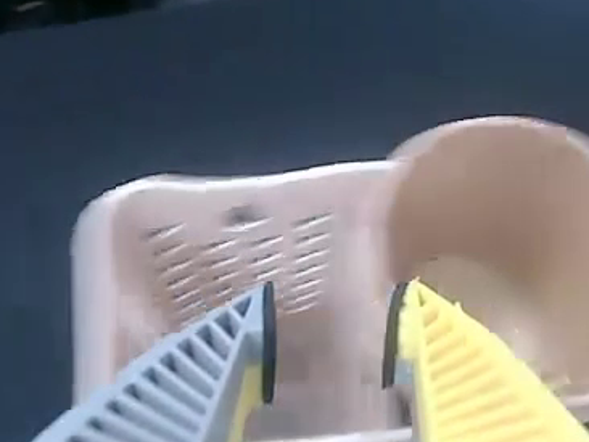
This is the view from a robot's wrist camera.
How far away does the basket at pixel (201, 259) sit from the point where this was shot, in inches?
In this image, the depth of the basket at pixel (201, 259) is roughly 10.9 inches.

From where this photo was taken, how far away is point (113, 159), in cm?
Point (113, 159) has a depth from the camera of 38.6 centimeters.

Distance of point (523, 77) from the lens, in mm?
From the viewpoint of this photo, point (523, 77) is 409 millimeters away.

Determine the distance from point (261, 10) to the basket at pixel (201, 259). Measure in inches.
A string stretched from point (261, 10) to the basket at pixel (201, 259) would measure 7.9 inches.

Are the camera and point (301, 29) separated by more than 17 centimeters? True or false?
True.

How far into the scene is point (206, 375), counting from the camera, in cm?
The depth of point (206, 375) is 10.3 centimeters.

